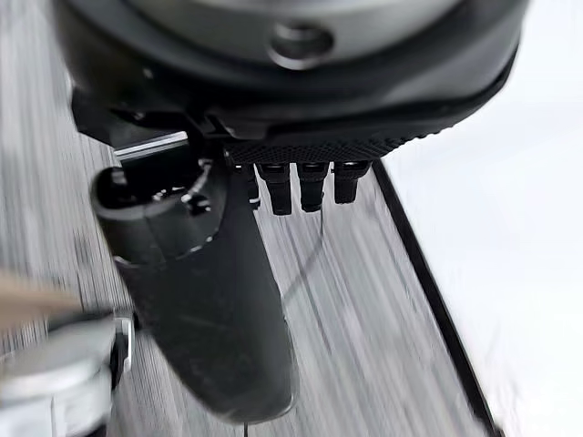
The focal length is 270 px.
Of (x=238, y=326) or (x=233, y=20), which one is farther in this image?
(x=238, y=326)

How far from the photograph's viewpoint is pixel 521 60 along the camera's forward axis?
1.684 ft

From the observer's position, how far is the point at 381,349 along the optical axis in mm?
715

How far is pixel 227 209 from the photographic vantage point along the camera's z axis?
69 millimetres

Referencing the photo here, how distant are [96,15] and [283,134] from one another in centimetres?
3.7

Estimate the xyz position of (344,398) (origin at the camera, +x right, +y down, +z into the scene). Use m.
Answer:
(0.132, 0.413, 0.670)

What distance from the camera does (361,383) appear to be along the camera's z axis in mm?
687

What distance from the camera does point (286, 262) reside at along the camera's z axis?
2.383 ft

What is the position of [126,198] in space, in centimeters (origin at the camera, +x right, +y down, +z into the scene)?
(-3.9, -0.7, 6.6)

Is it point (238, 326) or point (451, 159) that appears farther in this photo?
point (451, 159)

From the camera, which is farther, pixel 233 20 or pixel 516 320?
pixel 516 320

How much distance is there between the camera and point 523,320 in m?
0.590

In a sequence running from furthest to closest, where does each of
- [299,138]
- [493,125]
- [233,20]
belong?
[493,125], [299,138], [233,20]

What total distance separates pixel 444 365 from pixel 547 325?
265mm

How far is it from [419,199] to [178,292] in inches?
30.83

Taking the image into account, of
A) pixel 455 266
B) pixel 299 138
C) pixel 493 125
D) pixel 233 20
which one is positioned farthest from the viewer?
pixel 455 266

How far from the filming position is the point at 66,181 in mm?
684

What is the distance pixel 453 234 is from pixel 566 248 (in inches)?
8.21

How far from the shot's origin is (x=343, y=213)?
78.7 centimetres

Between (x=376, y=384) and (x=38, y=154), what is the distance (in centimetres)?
102.7

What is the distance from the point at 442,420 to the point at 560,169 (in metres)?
0.634

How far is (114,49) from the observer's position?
0.044m

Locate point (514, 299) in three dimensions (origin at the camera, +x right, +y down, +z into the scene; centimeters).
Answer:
(48.5, 15.4, 59.8)
